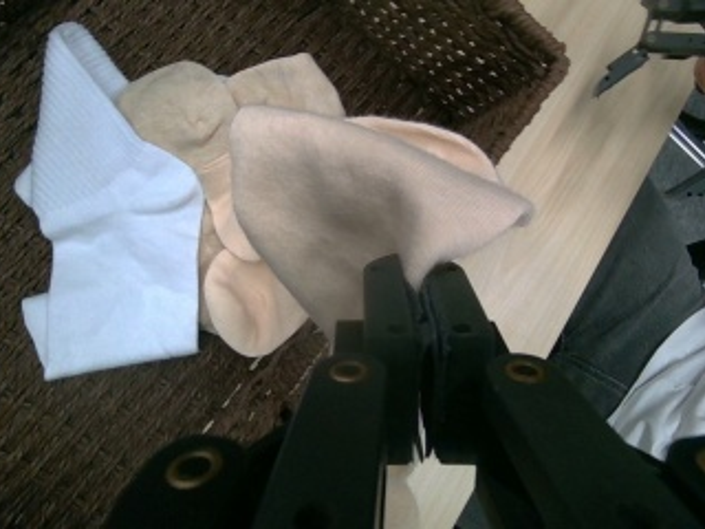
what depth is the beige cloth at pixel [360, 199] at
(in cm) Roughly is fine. 12
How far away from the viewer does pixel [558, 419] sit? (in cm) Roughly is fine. 6
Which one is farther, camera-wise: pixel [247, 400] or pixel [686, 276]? pixel [686, 276]
